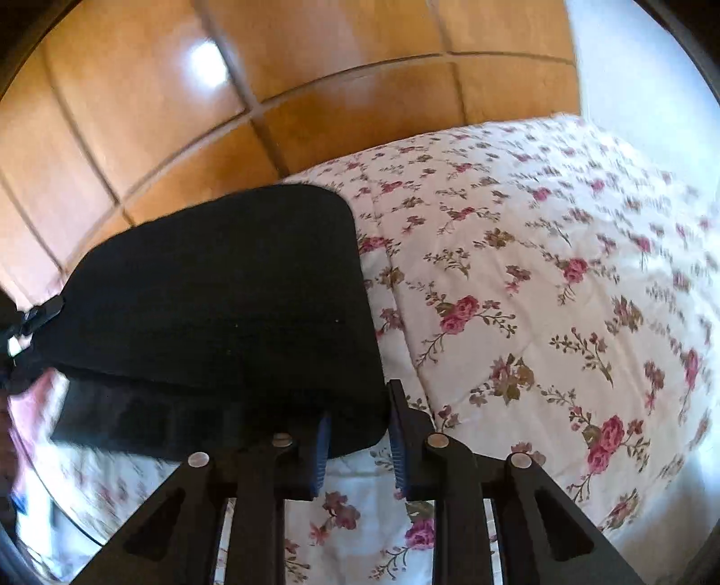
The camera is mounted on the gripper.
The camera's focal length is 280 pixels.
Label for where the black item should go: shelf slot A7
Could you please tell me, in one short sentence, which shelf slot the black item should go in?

The black item should go in shelf slot A7.

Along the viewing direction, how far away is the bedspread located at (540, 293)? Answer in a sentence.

The depth is 0.152 m.

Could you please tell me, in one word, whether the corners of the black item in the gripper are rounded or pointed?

Rounded

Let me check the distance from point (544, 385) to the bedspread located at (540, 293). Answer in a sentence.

It comes to 0.066 m.

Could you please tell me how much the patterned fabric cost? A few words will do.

Can't tell from the photo.

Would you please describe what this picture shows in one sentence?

A dark gripper is at a black, fabric-like item above a white floral-patterned bed covering, with a brown paneled surface behind it.

